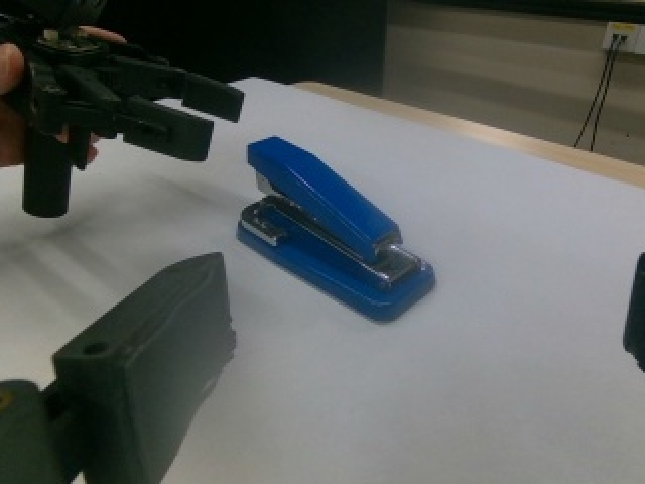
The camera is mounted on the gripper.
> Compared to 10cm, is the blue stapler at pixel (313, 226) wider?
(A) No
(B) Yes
(A) No
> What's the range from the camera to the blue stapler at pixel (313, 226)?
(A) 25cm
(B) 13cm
(A) 25cm
